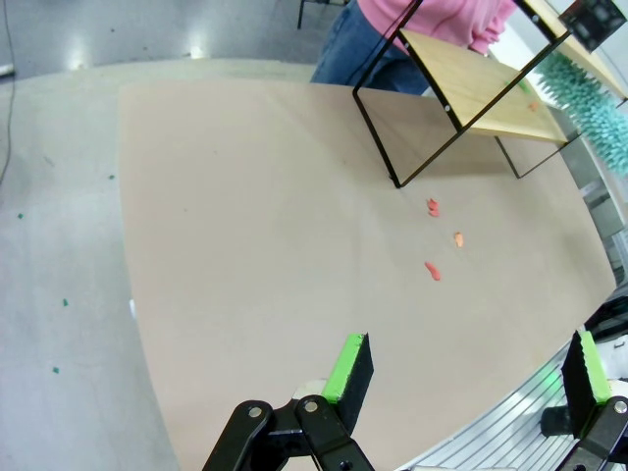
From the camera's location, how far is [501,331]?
0.574 meters

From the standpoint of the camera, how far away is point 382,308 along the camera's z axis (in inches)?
19.08

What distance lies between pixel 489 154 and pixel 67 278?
4.026 ft

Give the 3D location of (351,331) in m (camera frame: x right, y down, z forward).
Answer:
(0.039, 0.098, 0.440)

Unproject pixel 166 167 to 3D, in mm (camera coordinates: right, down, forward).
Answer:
(-186, -104, 391)

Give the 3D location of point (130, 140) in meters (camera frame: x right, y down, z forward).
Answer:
(-0.233, -0.139, 0.378)

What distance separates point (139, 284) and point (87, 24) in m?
1.745

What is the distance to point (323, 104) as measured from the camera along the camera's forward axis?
583mm

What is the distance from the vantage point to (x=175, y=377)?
0.305 meters

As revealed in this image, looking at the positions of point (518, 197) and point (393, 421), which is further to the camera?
point (518, 197)

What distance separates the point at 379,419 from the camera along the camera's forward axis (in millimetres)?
411

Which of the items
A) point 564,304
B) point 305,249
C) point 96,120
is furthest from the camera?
point 96,120

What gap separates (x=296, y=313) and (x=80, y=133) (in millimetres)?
1191

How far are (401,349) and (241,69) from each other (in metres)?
1.592

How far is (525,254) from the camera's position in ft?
2.225

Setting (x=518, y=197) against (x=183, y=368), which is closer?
(x=183, y=368)

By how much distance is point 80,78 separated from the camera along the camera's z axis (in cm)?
111.0

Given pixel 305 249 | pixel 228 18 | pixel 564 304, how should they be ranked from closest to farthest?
pixel 305 249 < pixel 564 304 < pixel 228 18

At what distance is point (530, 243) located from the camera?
70.2 centimetres

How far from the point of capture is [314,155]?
526 mm

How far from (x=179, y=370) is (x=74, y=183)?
3.410 feet

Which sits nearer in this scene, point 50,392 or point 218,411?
point 218,411

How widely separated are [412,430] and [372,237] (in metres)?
0.283
